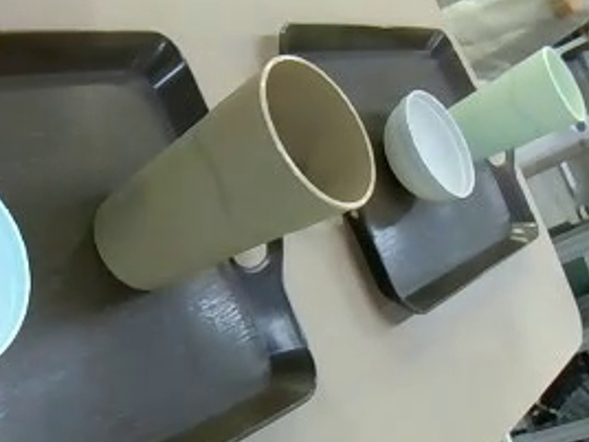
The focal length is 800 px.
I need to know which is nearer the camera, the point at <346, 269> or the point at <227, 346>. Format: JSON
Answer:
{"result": "point at <227, 346>"}
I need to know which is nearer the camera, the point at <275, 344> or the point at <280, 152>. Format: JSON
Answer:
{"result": "point at <280, 152>"}
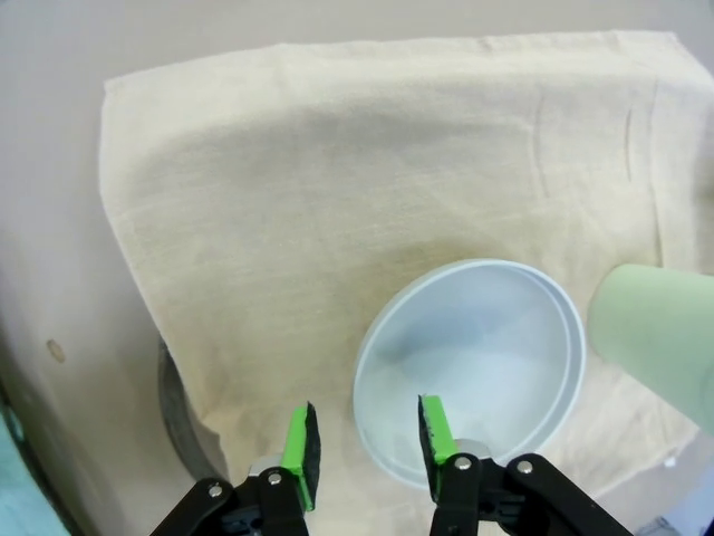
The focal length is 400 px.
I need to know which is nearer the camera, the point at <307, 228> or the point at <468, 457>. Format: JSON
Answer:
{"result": "point at <468, 457>"}
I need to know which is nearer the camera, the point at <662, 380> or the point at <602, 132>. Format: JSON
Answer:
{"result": "point at <662, 380>"}
